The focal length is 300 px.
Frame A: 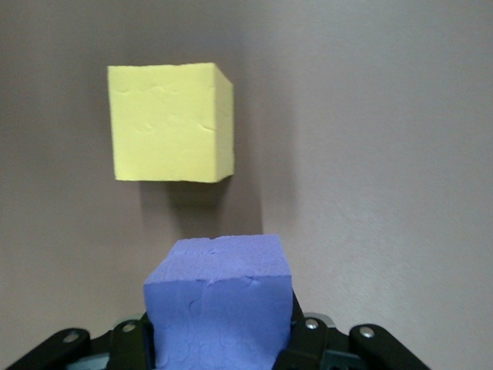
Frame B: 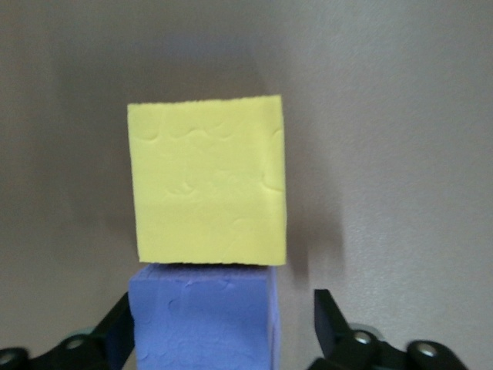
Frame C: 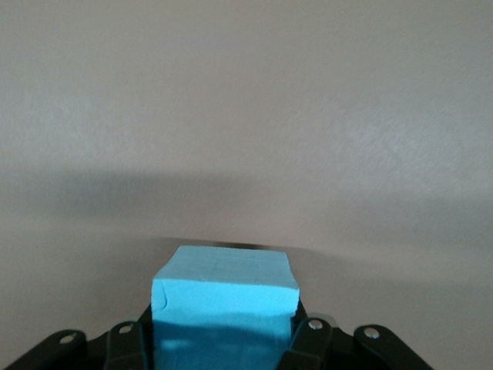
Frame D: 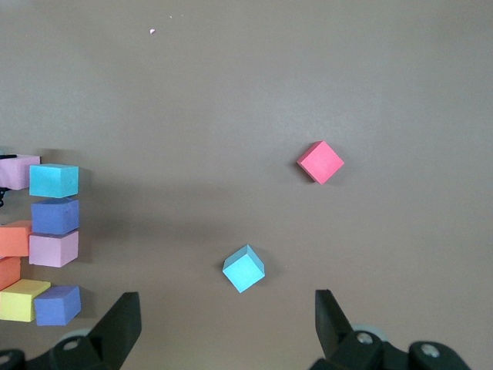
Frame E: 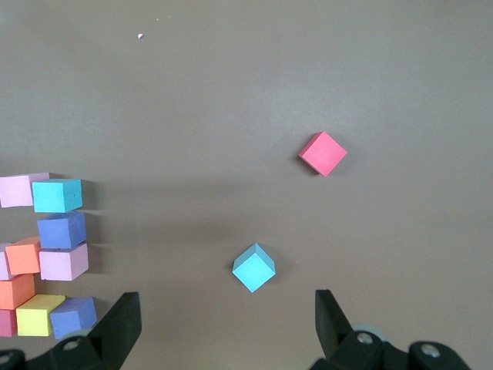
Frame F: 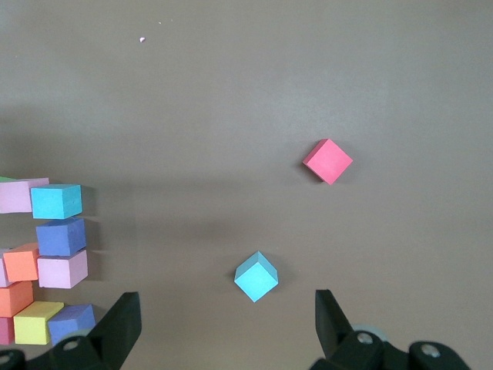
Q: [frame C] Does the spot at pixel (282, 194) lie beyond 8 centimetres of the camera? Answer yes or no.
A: Yes
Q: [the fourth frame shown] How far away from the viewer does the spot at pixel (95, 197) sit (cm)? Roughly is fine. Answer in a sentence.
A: The spot at pixel (95, 197) sits 63 centimetres from the camera.
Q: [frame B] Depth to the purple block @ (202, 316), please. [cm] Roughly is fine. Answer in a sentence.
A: The purple block @ (202, 316) has a depth from the camera of 12 centimetres.
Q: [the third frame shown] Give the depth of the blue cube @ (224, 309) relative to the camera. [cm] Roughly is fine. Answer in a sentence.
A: The depth of the blue cube @ (224, 309) is 12 centimetres.
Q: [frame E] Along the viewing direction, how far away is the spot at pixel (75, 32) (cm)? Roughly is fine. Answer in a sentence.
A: Relative to the camera, the spot at pixel (75, 32) sits at a depth of 58 centimetres.
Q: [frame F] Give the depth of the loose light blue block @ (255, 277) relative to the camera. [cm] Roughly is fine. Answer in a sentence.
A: The loose light blue block @ (255, 277) appears at a camera distance of 56 centimetres.
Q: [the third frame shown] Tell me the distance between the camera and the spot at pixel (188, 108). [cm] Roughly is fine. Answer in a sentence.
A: From the look of it, the spot at pixel (188, 108) is 20 centimetres from the camera.
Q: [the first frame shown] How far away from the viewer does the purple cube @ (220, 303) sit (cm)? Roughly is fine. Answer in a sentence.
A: The purple cube @ (220, 303) lies at roughly 11 centimetres from the camera.
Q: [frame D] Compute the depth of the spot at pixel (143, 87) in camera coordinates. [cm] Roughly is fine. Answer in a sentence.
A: Along the camera's viewing axis, the spot at pixel (143, 87) is 60 centimetres out.
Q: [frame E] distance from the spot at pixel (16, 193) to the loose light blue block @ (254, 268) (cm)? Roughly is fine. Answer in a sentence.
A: The Euclidean distance from the spot at pixel (16, 193) to the loose light blue block @ (254, 268) measures 48 centimetres.
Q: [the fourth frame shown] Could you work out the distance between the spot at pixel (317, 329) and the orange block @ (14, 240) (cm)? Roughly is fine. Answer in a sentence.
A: Measured in 3D, the distance from the spot at pixel (317, 329) to the orange block @ (14, 240) is 64 centimetres.
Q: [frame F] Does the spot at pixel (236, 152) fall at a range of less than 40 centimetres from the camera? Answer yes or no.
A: No
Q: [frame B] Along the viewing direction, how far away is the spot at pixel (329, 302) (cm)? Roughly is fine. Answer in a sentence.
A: The distance from the camera to the spot at pixel (329, 302) is 13 centimetres.
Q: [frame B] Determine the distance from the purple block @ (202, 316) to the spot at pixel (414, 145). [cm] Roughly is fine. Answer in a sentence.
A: The distance separating the purple block @ (202, 316) and the spot at pixel (414, 145) is roughly 14 centimetres.
